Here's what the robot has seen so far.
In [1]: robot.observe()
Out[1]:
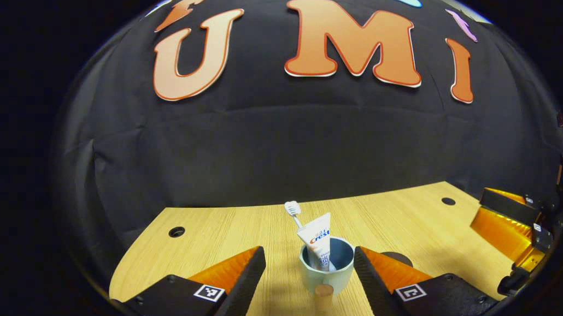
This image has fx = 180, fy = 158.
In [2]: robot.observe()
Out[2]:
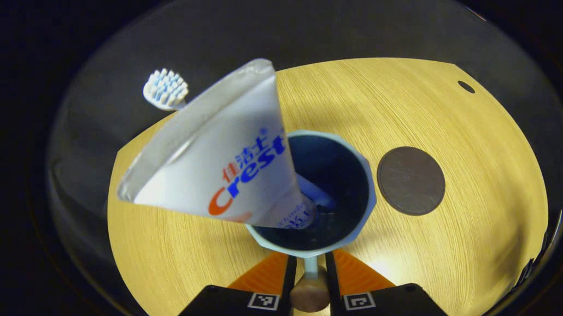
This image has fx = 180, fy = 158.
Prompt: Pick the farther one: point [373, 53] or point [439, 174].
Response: point [373, 53]

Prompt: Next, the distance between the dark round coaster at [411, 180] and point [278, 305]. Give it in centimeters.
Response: 22.8

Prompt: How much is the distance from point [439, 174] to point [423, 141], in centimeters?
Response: 6.7

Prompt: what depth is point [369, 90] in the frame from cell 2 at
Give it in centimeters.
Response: 27.6

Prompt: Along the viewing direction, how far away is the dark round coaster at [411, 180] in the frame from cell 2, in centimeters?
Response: 18.6

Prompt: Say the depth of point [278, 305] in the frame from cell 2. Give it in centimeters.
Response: 5.4

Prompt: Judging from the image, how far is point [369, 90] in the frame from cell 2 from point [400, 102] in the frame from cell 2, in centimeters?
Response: 6.5

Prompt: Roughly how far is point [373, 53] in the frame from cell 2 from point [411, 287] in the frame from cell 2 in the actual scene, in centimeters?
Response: 43.8

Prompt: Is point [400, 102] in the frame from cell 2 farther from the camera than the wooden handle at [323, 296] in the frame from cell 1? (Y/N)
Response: Y

